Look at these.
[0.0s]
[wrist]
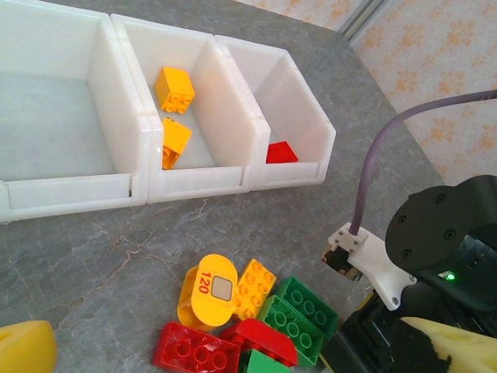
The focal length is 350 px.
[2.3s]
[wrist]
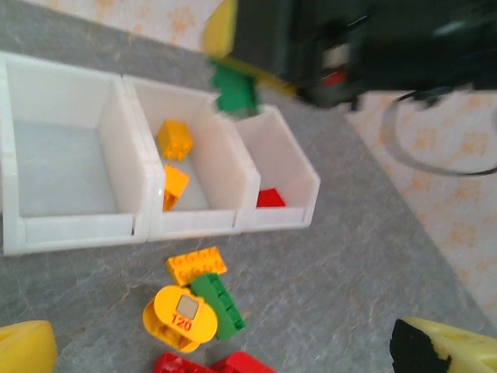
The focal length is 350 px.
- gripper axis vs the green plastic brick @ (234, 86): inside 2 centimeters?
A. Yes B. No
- B
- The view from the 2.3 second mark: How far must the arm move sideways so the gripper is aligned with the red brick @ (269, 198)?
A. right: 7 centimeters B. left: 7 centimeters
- A
